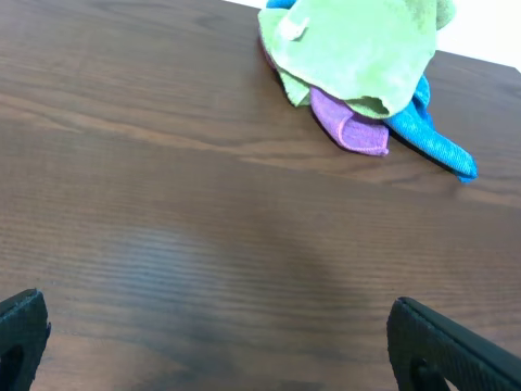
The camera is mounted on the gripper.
gripper-frame in-plane gripper move to the green cloth @ x=361, y=52: 14.7 cm to the right, 5.4 cm up
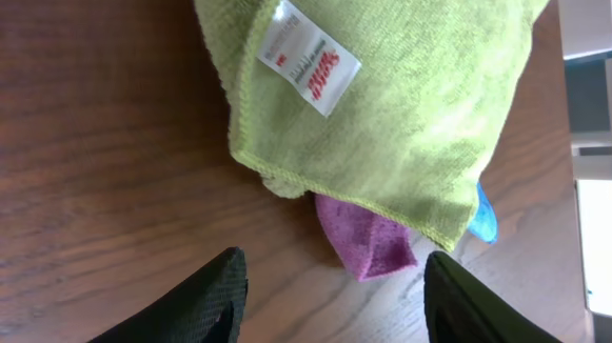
gripper-frame in-plane gripper move to the green cloth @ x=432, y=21: 3.6 cm to the right, 6.3 cm up
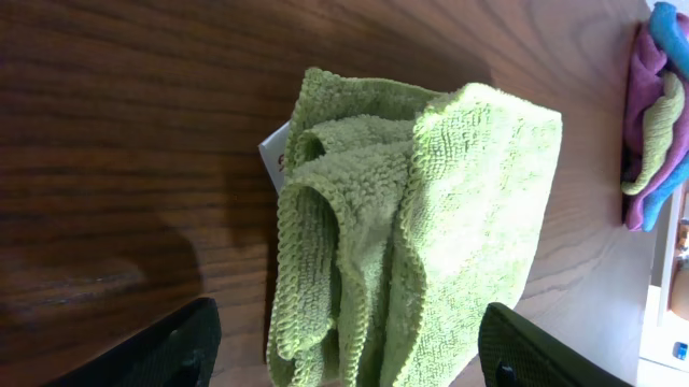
gripper-frame in-plane gripper move to the green cloth @ x=415, y=192: 2.0 cm to the right, 3.0 cm up
